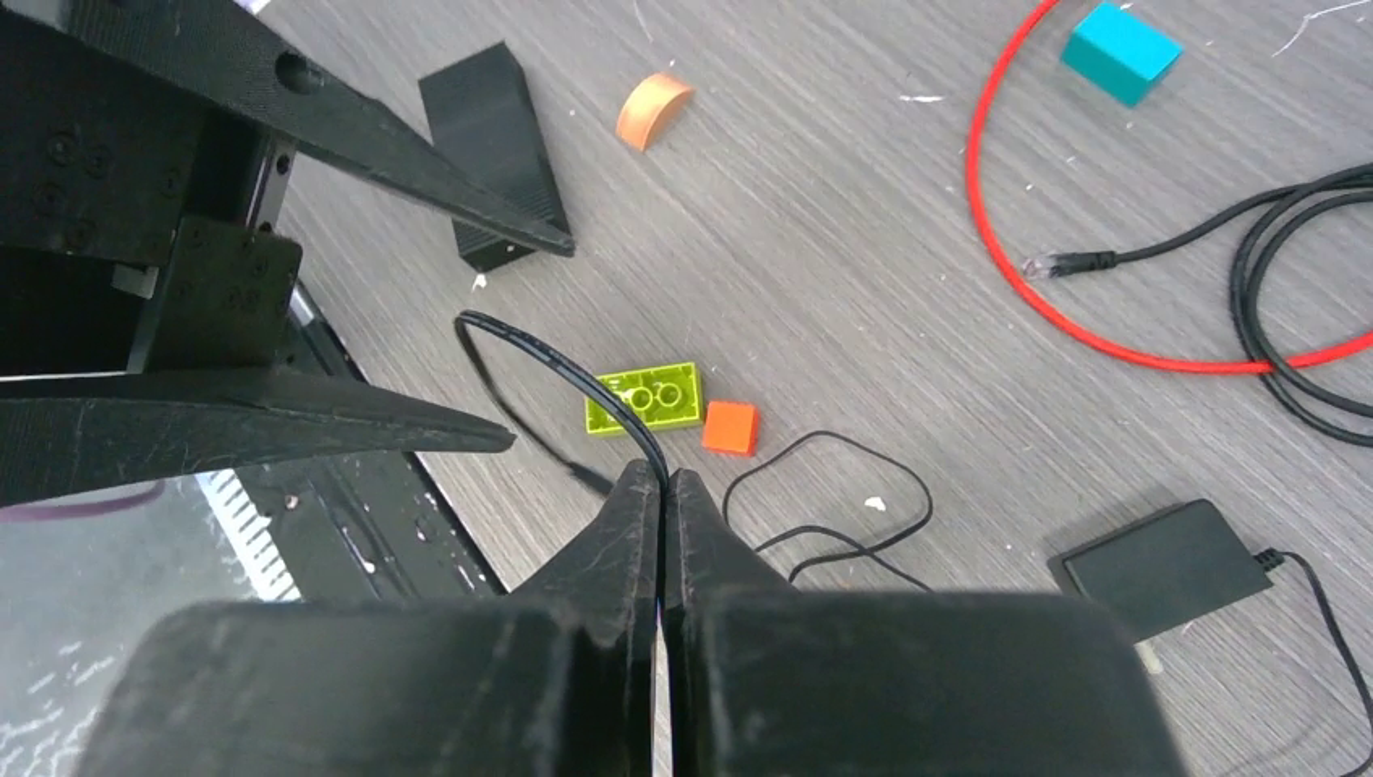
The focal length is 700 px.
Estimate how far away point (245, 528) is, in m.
0.446
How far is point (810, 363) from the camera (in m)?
0.394
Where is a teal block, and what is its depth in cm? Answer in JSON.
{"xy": [1122, 55], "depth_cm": 36.8}
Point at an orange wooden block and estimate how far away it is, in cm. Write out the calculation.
Position in the image: (731, 416)
Endpoints: (706, 424), (759, 431)
Size in the image = sqrt((759 - 706)^2 + (431 - 424)^2) = 53 px
Physical size: about 2.8 cm
Distance = focal length * physical size / size in the image = 700 * 2.8 / 53 = 37.0 cm
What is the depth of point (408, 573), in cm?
41.8
